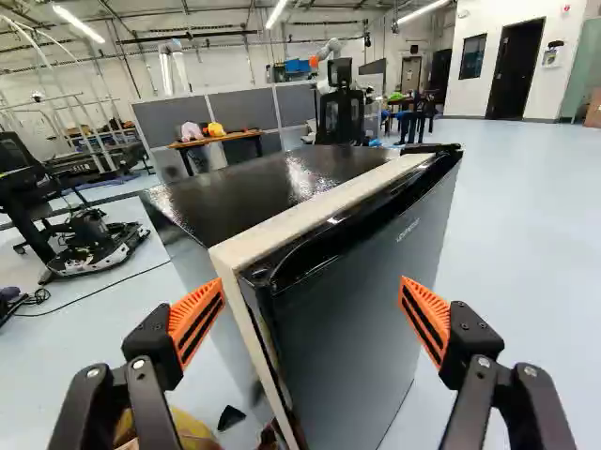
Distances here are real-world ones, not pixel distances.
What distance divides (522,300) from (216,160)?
318.2 centimetres

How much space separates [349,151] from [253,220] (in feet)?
1.11

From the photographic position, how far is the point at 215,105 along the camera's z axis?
252.6cm

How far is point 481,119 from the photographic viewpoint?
6072 millimetres

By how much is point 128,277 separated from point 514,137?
5784 mm

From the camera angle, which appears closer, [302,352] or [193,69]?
[302,352]

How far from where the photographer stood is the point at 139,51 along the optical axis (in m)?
4.79

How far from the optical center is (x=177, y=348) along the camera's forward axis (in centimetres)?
11.9

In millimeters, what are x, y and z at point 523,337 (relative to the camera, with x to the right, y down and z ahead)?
(841, 406, 864)

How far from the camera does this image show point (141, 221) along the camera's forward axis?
7.978 ft

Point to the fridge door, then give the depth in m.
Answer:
[362, 305], 0.266 m

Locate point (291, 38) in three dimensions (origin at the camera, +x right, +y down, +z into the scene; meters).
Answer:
(-0.526, -5.522, 6.191)

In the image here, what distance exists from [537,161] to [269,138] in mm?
3360

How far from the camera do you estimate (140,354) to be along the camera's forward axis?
10.5cm

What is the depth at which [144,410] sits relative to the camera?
0.280 feet

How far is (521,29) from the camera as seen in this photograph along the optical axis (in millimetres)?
4531

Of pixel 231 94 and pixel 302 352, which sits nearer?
pixel 302 352
